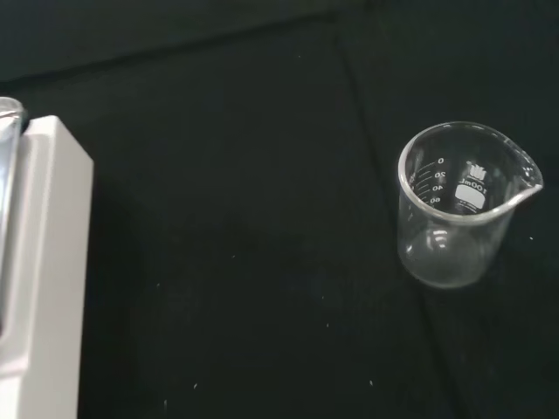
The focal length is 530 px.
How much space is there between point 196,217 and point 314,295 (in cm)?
9.3

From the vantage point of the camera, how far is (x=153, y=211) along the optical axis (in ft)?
1.127

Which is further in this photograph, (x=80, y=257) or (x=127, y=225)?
(x=127, y=225)

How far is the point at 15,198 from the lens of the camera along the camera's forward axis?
27.4cm

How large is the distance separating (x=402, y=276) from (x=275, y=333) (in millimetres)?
76

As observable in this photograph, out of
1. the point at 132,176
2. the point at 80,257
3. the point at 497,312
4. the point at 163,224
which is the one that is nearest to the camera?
the point at 497,312

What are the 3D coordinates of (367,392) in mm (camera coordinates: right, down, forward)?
(42, 90, 265)

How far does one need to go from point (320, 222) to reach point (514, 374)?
13.0 centimetres

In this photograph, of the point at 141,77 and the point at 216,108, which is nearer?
the point at 216,108

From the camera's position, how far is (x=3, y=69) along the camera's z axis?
44.5 cm

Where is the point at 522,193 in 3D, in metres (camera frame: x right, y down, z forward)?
(0.099, -0.007, 0.221)

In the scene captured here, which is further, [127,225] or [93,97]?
[93,97]

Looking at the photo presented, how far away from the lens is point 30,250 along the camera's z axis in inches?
10.48

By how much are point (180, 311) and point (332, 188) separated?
0.118m

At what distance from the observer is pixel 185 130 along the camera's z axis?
0.378 meters

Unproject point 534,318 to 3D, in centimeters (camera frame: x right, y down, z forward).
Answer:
(12.8, 5.5, 27.2)

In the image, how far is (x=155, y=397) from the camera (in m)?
0.279

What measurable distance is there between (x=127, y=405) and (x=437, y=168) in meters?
0.201

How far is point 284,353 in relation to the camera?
281 mm

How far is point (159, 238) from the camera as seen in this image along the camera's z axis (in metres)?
0.332

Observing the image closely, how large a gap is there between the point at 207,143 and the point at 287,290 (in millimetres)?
126

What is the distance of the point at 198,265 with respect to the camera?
0.317 metres

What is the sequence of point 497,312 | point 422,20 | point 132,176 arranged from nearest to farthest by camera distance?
point 497,312 → point 132,176 → point 422,20
